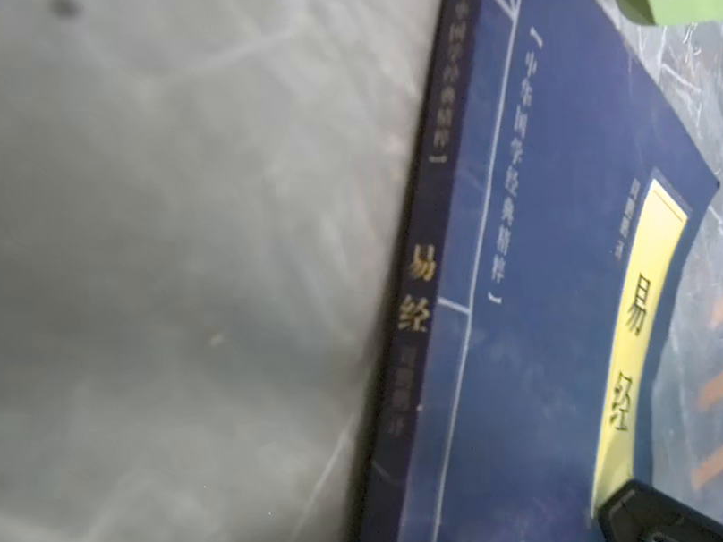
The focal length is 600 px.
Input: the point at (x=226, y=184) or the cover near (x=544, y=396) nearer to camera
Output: point at (x=226, y=184)
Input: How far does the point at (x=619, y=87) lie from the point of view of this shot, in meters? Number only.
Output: 0.142
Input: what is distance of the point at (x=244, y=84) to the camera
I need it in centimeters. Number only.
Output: 8.1
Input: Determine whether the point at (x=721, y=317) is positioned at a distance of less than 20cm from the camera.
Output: no
